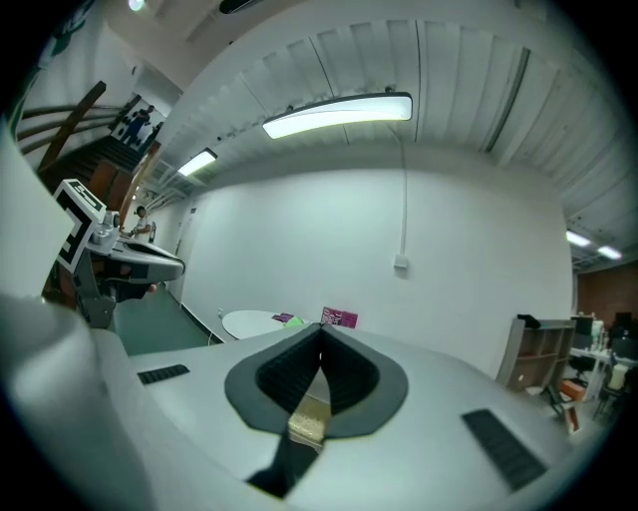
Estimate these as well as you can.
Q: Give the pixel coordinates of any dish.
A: I can't tell, because I don't see any dish.
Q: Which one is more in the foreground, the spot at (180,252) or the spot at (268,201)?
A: The spot at (268,201), by the look of it.
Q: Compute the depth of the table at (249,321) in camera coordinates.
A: 0.83 meters from the camera.
